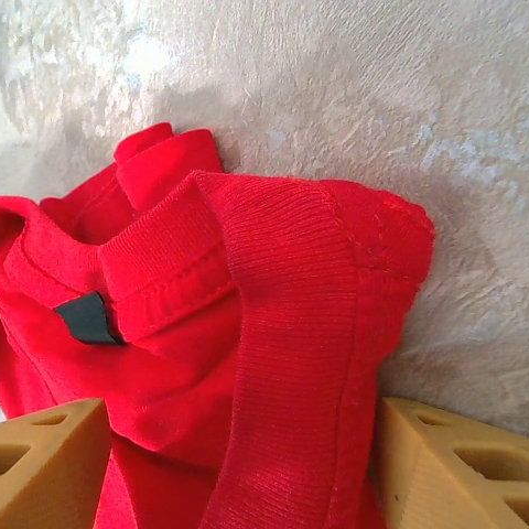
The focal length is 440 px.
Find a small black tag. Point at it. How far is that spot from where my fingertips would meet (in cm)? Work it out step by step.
Where the fingertips would meet: pixel (241, 418), depth ≈ 9.4 cm
Small black tag: pixel (83, 314), depth ≈ 12.1 cm
Forward = object depth - fingertip depth = 12.1 - 9.4 = 2.7 cm
Right of the fingertips ≈ -4.4 cm
Down from the fingertips ≈ -1.9 cm
Distance = sqrt(forward^2 + right^2 + down^2) = sqrt(2.7^2 + (-4.4)^2 + (-1.9)^2) = 5.5 cm
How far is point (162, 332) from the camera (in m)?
0.100
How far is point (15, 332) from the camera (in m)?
0.146
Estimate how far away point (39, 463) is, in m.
0.066
